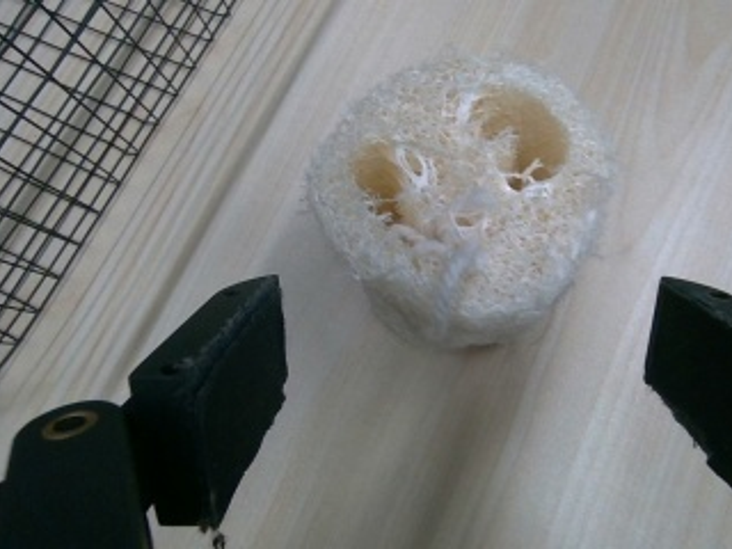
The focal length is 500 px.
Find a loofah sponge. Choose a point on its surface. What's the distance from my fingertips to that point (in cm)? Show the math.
Where the fingertips would meet: at (465, 307), depth ≈ 11.4 cm
Loofah sponge: at (460, 170), depth ≈ 9.9 cm
Forward = object depth − fingertip depth = 9.9 − 11.4 = -1.5 cm
Right of the fingertips ≈ -0.2 cm
Down from the fingertips ≈ -2.8 cm
Straight-line distance = √(forward² + right² + down²) = √((-1.5)² + (-0.2)² + (-2.8)²) = 3.2 cm
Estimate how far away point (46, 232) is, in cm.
17.7
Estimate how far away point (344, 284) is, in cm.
17.3
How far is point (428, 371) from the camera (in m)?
0.166
